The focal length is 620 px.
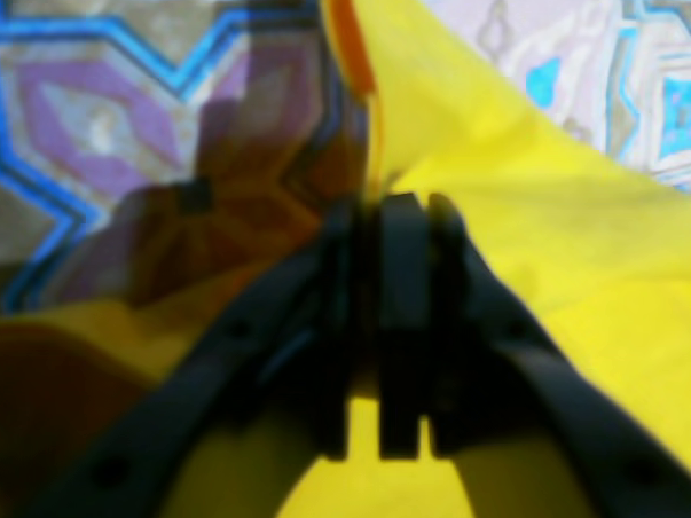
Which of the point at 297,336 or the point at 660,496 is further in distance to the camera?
the point at 297,336

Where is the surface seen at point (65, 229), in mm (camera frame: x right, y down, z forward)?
(-54, -6, 126)

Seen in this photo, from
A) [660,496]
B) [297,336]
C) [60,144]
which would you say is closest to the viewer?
[660,496]

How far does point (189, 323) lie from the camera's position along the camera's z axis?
0.134 metres

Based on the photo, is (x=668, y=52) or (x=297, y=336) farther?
(x=668, y=52)

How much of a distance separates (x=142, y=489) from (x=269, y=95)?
100 mm

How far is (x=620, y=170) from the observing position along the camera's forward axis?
0.200 meters

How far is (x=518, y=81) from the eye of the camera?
177 mm

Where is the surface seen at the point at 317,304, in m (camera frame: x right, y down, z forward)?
(-0.004, 0.007, 0.096)

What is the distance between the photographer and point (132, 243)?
5.23 inches

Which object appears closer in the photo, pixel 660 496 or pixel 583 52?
pixel 660 496

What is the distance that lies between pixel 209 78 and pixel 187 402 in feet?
0.272

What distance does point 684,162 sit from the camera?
0.222m

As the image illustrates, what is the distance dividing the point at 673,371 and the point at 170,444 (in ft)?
0.706

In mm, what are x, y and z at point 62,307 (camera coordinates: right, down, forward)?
(-55, 10, 125)

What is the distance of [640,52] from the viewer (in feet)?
0.663

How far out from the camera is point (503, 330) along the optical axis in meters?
0.085

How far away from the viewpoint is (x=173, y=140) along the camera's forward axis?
0.440 ft

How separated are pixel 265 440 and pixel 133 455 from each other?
0.022 meters

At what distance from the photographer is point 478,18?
0.549 feet

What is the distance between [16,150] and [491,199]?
0.114 metres

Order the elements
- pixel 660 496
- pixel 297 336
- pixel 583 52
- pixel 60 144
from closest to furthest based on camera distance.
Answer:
pixel 660 496 < pixel 297 336 < pixel 60 144 < pixel 583 52

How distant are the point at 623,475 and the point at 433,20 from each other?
0.407 feet
